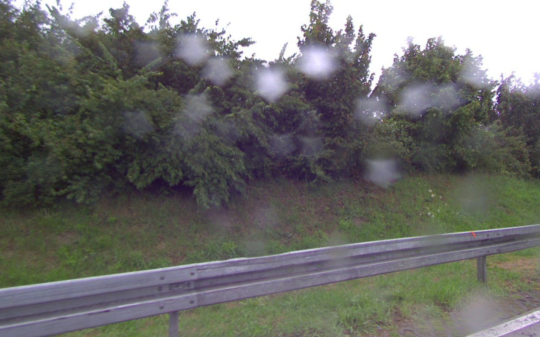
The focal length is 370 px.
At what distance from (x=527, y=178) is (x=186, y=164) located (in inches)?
530

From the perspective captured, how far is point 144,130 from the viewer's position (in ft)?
21.2

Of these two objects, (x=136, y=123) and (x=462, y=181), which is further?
(x=462, y=181)

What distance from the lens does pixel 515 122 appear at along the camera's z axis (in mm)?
15358

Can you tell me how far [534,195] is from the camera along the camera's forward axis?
41.2 feet

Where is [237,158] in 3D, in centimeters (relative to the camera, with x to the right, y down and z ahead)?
(-61, -18, 689)

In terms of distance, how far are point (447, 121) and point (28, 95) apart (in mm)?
10187

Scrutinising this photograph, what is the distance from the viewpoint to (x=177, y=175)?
6.74 metres

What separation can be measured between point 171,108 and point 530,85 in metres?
14.5

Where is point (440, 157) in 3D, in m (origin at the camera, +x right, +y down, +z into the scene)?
(5.67, -0.34, 12.09)

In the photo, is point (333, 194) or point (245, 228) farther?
point (333, 194)

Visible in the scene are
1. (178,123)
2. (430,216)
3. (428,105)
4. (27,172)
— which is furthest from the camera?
(428,105)

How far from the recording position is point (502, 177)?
1301cm

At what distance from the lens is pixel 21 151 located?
6.32 m

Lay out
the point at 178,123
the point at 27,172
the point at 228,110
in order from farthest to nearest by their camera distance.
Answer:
the point at 228,110, the point at 178,123, the point at 27,172

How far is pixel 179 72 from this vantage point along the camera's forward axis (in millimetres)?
7841

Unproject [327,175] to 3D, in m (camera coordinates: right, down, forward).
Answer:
(1.40, 0.17, 8.94)

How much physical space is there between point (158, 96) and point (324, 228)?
399 centimetres

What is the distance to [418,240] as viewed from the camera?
788 centimetres

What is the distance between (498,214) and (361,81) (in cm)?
550

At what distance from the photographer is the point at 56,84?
5.68 meters

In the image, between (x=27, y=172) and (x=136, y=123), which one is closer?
(x=27, y=172)

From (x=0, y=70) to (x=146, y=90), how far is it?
224 cm
